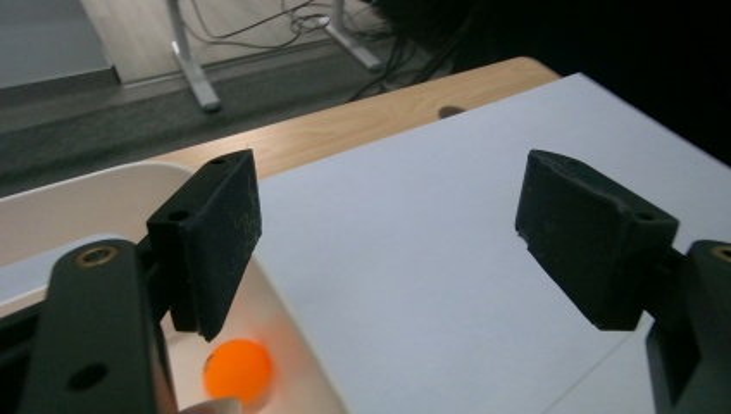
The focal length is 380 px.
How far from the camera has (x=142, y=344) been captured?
5.1 cm

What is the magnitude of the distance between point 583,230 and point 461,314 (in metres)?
0.24

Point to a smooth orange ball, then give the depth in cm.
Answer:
(238, 368), 23.8 cm

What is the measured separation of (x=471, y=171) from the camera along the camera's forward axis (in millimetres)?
426

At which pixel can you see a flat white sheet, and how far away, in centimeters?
(431, 259), 34.2 centimeters

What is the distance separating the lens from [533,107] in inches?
20.86

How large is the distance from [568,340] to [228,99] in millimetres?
1564

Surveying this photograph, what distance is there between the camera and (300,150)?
0.45 meters

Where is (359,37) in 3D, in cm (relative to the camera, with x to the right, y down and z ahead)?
(-3.1, -93.8, 205.7)

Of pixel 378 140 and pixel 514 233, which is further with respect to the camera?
pixel 378 140

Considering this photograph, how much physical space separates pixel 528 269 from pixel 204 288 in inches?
12.96

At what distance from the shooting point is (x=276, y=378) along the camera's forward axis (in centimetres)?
24.2

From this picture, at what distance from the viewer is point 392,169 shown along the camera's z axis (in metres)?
0.41

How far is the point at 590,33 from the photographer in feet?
3.68

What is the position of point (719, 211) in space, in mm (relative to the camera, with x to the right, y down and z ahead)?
(414, 5, 433)

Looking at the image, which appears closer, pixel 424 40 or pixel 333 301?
pixel 333 301

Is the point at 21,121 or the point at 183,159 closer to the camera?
the point at 183,159

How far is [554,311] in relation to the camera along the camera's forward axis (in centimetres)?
32.3

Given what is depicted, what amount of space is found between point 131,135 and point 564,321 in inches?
59.28
